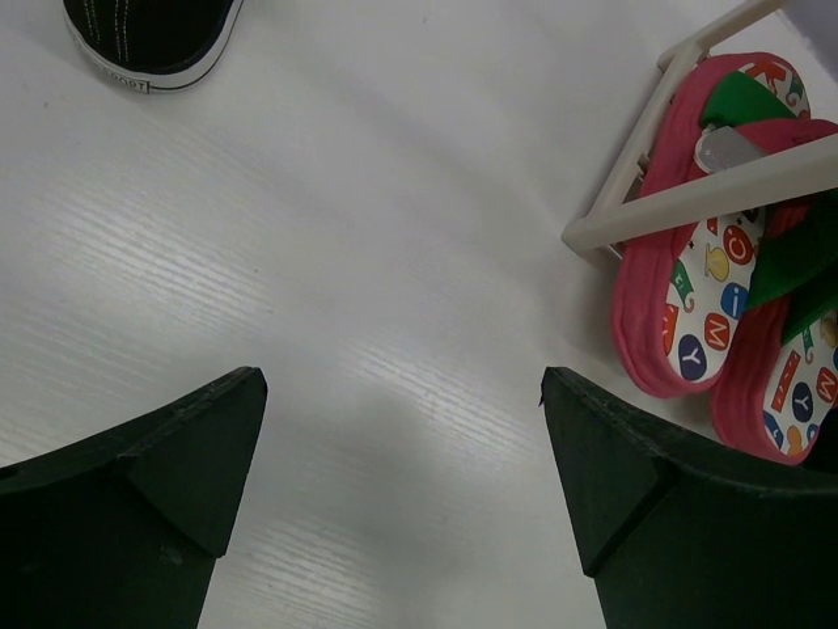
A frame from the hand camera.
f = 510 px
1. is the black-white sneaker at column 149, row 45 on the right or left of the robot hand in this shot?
left
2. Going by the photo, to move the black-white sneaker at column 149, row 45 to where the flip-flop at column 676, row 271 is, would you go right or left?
right
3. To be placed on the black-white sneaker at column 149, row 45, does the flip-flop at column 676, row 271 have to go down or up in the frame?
up
